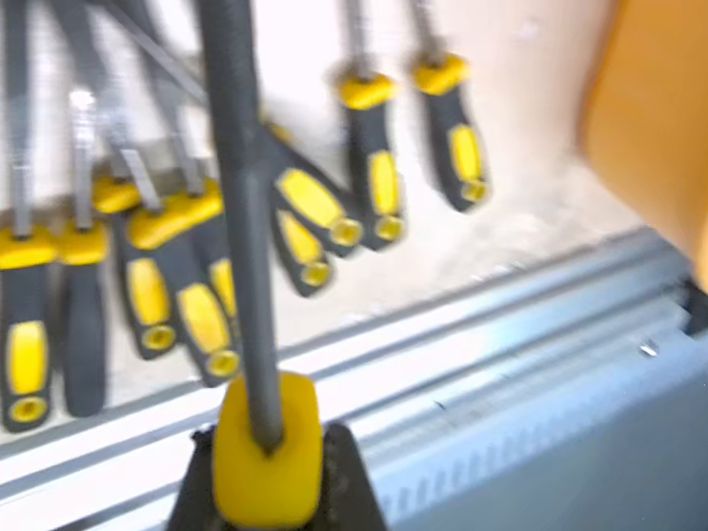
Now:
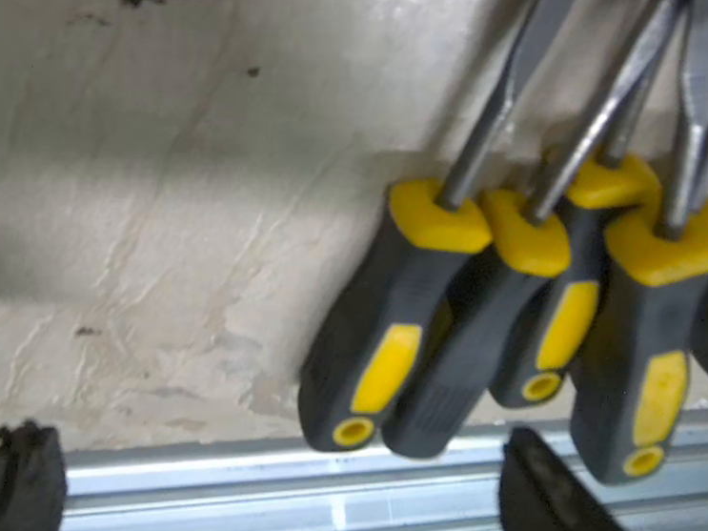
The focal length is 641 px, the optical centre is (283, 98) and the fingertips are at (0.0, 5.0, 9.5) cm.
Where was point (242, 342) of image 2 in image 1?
out of view
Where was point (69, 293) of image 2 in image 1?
out of view
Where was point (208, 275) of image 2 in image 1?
out of view
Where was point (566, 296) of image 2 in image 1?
[133, 272]
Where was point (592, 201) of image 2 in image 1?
[111, 207]
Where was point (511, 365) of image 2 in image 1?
[120, 327]
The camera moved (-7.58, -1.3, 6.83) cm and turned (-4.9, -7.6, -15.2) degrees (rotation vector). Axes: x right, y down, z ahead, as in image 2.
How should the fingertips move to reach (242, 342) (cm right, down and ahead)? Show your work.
Match in image 1: out of view, so can't triangulate
Depth by eye: about 12.6 cm
Right of the camera: about -0.8 cm
Down from the camera: about 4.5 cm
From the fingertips = (right, down, depth) - fingertips = (-0.8, 4.5, 12.6) - (0.0, 5.0, 9.5) = (-0.8, -0.5, 3.1) cm
Between the fingers? no
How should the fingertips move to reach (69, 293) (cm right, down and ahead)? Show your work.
Match in image 1: out of view, so can't triangulate
Depth by eye: about 10.9 cm
Right of the camera: about -3.6 cm
Down from the camera: about 3.1 cm
From the fingertips = (right, down, depth) - fingertips = (-3.6, 3.1, 10.9) - (0.0, 5.0, 9.5) = (-3.6, -1.9, 1.4) cm
Between the fingers? no
